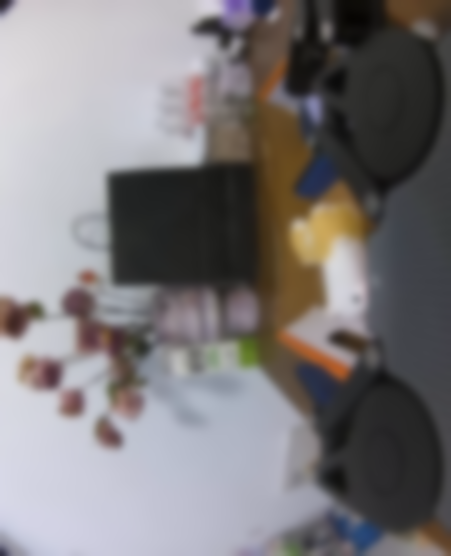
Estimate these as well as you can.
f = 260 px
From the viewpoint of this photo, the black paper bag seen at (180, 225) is 53.2 cm away.
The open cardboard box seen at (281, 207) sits 31.8 cm from the camera.
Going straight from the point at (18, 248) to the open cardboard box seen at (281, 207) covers 68.2 cm.
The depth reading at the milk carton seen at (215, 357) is 60.1 cm.
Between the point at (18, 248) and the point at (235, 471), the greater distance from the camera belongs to the point at (235, 471).
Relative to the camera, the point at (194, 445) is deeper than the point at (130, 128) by 16.4 cm.
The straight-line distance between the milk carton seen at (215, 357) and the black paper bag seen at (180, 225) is 31.5 cm.
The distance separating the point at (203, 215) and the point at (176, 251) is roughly 9.6 cm.
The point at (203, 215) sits 53.8 cm from the camera.
